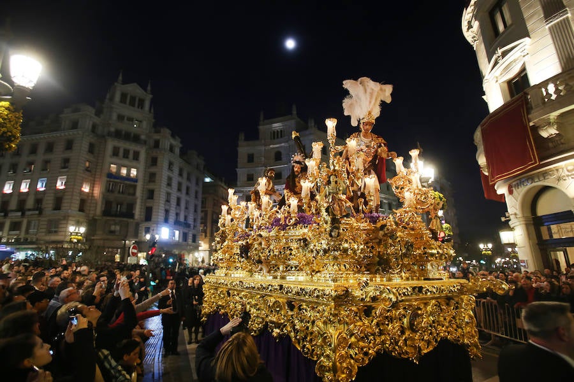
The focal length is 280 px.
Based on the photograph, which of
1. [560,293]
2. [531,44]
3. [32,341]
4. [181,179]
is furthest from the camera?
[181,179]

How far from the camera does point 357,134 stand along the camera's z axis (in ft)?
20.3

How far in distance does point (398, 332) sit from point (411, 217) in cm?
183

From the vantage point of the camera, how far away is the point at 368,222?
456cm

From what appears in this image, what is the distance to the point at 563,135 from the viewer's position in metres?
8.73

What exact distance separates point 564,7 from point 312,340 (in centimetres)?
1304

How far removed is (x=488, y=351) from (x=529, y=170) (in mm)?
6488

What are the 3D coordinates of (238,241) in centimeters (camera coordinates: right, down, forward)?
(-111, 117, 646)

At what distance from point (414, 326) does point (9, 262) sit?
19123 millimetres

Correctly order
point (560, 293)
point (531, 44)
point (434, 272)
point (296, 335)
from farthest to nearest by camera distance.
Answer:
point (531, 44)
point (560, 293)
point (434, 272)
point (296, 335)

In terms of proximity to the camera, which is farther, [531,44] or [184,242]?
[184,242]

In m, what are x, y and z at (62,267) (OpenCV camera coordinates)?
(-11.28, 3.87, 14.14)

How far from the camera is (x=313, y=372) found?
3.53 meters

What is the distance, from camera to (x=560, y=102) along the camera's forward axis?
27.2 ft

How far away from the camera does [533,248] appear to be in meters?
10.7

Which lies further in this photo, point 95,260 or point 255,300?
point 95,260

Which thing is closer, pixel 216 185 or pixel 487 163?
pixel 487 163

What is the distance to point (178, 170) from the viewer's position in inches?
1777

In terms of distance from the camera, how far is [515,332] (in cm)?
691

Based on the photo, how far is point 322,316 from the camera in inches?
131

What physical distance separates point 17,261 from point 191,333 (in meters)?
15.9

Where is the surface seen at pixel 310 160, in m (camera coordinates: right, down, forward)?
(0.41, -0.53, 4.86)

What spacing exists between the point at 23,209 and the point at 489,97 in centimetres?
4727
